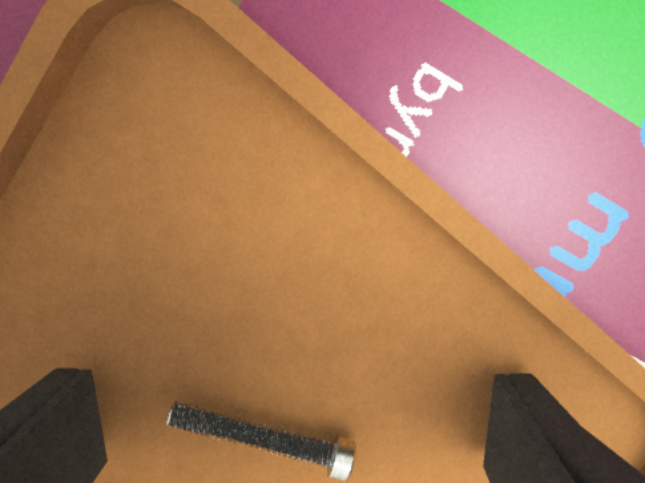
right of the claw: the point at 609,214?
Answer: Yes
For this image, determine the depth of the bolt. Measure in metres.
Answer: Around 0.107m
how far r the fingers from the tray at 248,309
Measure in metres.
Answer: Around 0.026m
